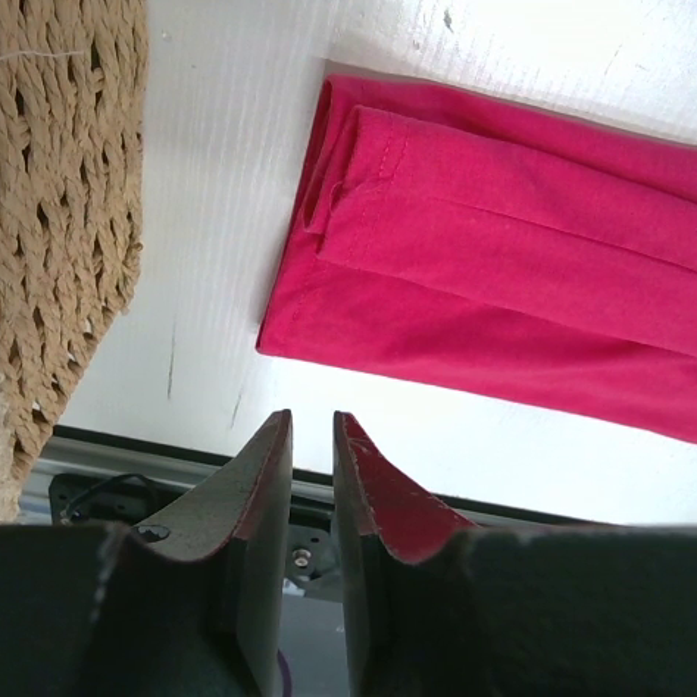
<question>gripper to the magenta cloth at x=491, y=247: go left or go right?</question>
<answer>Right, that's it.</answer>
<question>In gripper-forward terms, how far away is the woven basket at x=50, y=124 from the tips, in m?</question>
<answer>0.063 m ahead.</answer>
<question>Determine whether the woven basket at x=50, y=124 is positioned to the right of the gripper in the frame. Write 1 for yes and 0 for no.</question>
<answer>0</answer>
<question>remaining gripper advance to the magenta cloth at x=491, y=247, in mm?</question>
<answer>111 mm forward.</answer>
